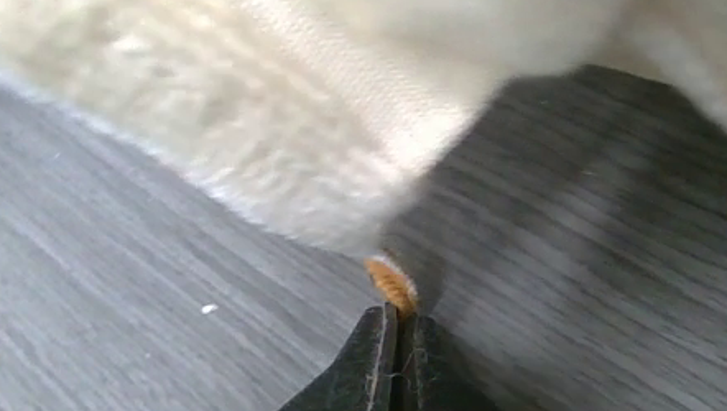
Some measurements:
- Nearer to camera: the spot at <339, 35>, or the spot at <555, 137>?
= spot at <339, 35>
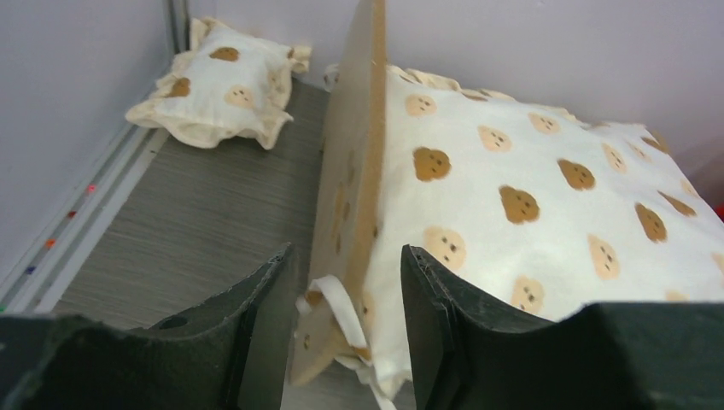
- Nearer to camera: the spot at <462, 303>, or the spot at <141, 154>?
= spot at <462, 303>
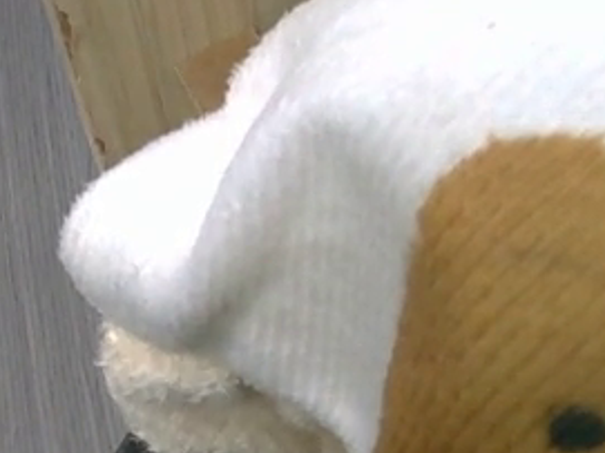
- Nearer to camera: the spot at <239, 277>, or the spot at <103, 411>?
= spot at <239, 277>
